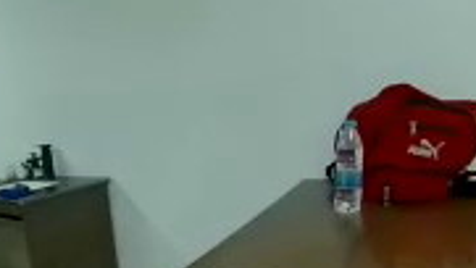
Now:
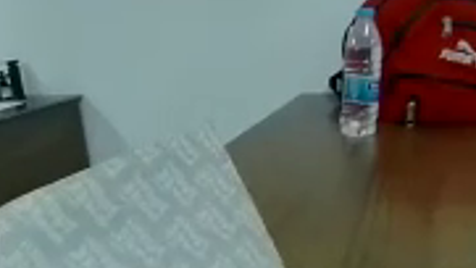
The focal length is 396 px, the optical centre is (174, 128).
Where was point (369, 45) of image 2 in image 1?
[353, 146]
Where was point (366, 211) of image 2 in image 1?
[352, 261]
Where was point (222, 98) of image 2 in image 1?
[236, 183]
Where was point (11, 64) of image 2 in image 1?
[44, 148]
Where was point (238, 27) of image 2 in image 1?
[249, 126]
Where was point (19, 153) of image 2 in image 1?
[56, 228]
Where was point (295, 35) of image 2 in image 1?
[297, 133]
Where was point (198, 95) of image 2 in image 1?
[215, 181]
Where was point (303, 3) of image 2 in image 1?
[303, 108]
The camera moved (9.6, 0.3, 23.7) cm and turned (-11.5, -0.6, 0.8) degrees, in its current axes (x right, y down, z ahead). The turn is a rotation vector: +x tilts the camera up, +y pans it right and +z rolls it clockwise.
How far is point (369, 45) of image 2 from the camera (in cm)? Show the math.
Same point in image 1: (353, 146)
Lens distortion: too large to triangulate
Depth by eye ≈ 61.9 cm
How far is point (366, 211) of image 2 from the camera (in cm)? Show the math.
Same point in image 1: (352, 261)
Lens distortion: too large to triangulate
Depth by eye ≈ 39.8 cm
